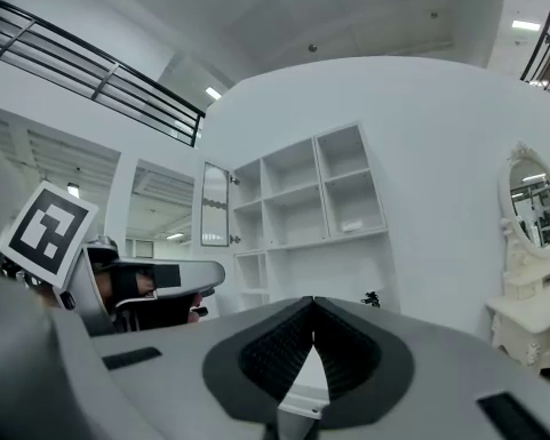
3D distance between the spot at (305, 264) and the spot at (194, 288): 1.083 m
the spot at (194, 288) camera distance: 0.143 m
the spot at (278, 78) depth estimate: 1.740 m
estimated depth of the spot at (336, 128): 0.915 m
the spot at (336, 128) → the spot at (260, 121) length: 1.063 m
